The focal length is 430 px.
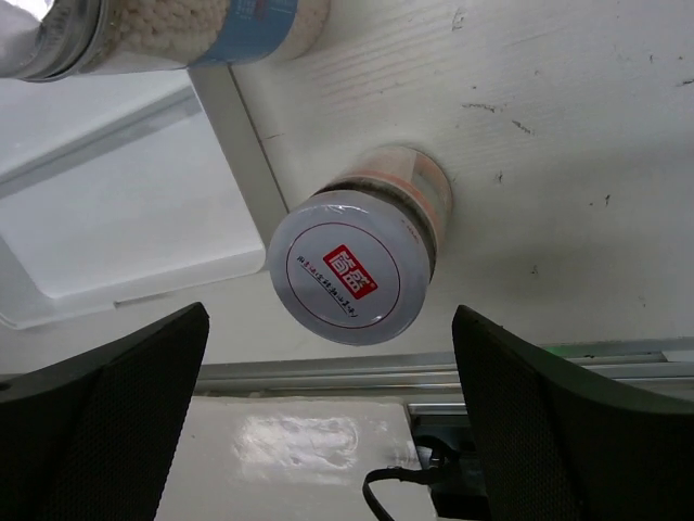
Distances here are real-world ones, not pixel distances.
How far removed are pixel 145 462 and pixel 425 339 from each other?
0.195 metres

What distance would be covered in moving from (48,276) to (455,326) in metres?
0.359

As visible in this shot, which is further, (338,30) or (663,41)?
(338,30)

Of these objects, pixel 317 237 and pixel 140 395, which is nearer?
pixel 140 395

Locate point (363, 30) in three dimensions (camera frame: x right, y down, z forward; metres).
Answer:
(0.008, -0.113, 0.203)

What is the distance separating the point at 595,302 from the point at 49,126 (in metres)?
0.357

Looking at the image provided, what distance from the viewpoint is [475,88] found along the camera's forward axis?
199mm

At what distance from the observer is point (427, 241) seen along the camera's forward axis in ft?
0.514

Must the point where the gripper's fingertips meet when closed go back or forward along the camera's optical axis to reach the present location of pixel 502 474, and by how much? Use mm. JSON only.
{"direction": "back", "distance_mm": 49}

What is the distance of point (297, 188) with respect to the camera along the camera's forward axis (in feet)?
0.827

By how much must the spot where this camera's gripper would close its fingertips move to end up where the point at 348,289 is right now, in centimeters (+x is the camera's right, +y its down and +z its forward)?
(0.7, -0.8, 0.8)

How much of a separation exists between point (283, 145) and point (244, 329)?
14.4 cm

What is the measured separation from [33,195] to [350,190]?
0.960ft

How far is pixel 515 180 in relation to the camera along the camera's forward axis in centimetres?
21.2

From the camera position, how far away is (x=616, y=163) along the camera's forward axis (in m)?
0.195

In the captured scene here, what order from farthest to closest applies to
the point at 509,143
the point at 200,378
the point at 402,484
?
1. the point at 200,378
2. the point at 402,484
3. the point at 509,143

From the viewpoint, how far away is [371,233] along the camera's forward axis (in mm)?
145

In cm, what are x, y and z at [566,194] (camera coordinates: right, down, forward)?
(10.8, -3.5, 20.8)

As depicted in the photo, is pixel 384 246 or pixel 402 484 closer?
pixel 384 246

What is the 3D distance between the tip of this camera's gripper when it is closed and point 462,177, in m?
0.115

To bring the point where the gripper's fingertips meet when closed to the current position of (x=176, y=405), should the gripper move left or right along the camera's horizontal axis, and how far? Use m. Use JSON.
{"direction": "left", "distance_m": 0.043}

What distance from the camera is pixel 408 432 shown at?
305mm

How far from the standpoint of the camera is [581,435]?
2.63 inches

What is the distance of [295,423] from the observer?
1.119 ft

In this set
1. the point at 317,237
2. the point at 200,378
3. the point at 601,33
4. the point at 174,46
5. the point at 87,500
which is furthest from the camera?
the point at 200,378

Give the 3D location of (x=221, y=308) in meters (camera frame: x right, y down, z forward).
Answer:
(-0.094, 0.031, 0.316)

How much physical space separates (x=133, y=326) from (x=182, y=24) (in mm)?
298
